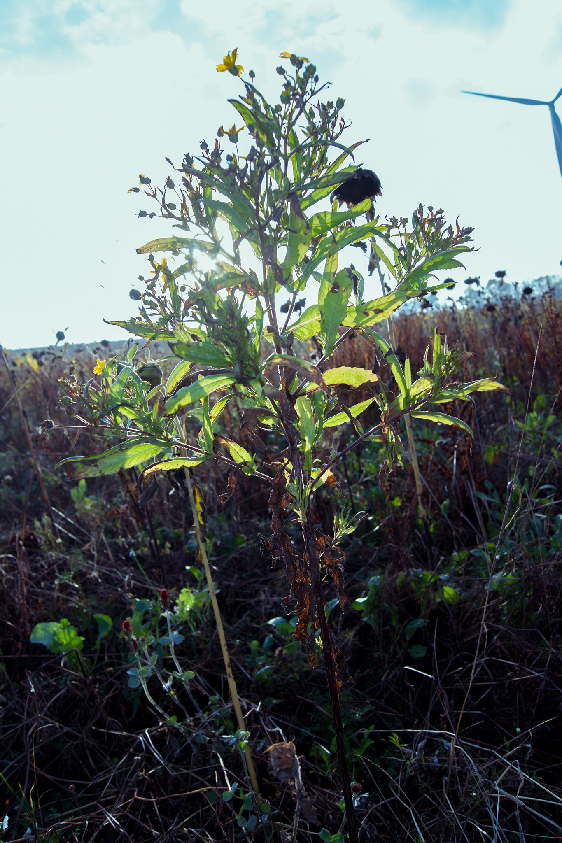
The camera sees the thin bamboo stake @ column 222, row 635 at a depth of 86 cm.
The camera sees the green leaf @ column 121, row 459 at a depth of 67 cm.
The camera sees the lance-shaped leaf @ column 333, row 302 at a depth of 62 cm.
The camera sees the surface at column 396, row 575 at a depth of 121 cm.
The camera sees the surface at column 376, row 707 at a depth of 104 cm.
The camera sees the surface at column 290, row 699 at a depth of 108 cm.
